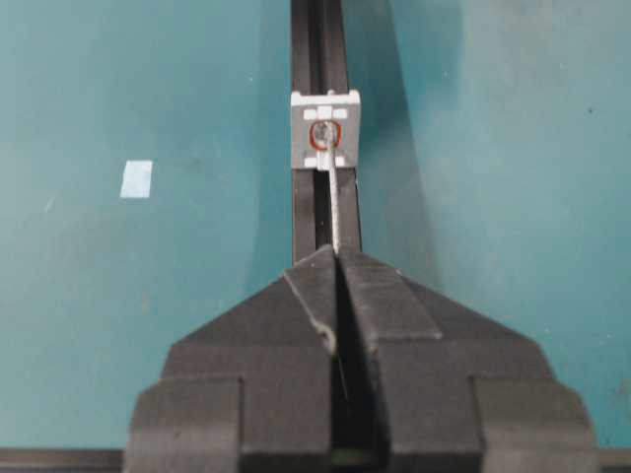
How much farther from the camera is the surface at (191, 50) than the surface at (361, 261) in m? approximately 0.149 m
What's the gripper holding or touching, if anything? A thin, pale cord-like piece
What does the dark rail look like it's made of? It looks like metal, probably a dark aluminium extrusion.
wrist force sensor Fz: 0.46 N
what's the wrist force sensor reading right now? The wrist force sensor reads 0.46 N.
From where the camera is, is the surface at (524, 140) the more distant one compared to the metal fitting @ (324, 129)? yes
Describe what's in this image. A dark gripper reaches over a teal surface, with a thin pale cord running from between its fingers to a light grey block mounted on a black rail.
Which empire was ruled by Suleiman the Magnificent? The Ottoman Empire
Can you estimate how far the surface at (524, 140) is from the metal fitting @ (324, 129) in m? approximately 0.107 m
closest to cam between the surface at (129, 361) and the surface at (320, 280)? the surface at (320, 280)
